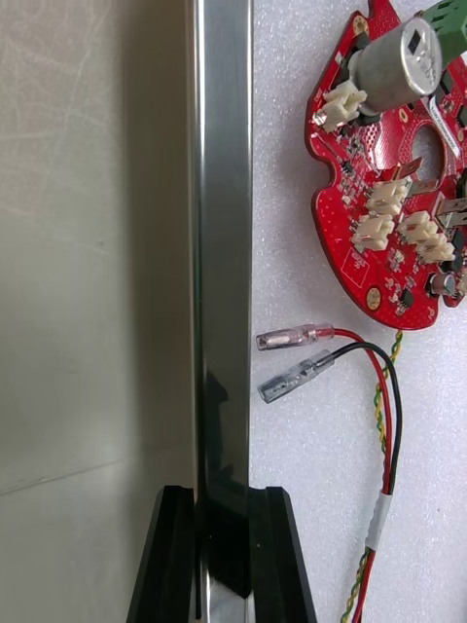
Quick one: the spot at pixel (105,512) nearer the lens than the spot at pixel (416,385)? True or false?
True.
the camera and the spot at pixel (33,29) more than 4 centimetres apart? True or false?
True.
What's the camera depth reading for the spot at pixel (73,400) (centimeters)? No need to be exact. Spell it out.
Eleven centimetres.
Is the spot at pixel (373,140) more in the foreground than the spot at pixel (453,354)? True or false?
True.
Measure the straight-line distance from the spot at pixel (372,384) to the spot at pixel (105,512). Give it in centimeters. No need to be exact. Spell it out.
Eleven centimetres.
